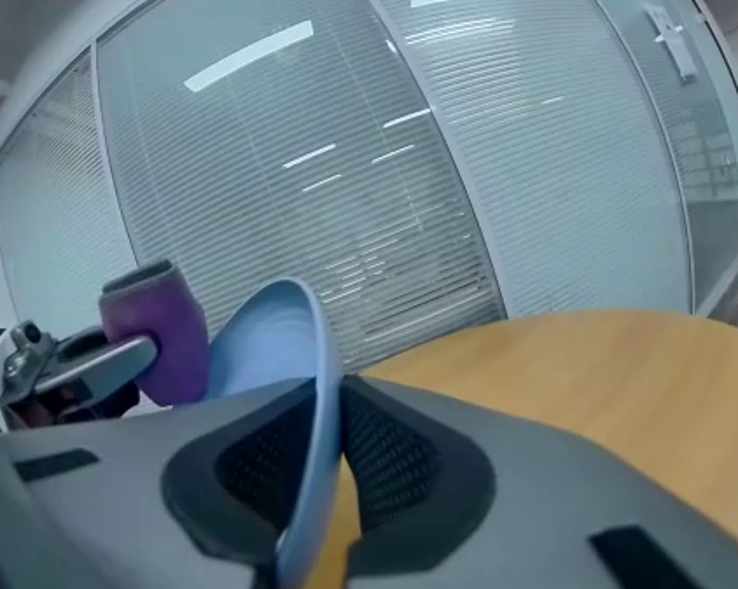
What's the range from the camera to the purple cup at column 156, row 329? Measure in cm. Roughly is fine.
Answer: 17 centimeters
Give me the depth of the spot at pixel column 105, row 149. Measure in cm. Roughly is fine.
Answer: 60 centimeters
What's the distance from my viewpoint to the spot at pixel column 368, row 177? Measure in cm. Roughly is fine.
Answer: 72 centimeters
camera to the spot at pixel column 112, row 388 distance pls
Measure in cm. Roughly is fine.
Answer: 15 centimeters
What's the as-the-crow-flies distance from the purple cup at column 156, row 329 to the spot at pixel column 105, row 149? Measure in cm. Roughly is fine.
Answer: 106 centimeters
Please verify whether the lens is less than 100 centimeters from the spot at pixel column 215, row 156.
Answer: yes
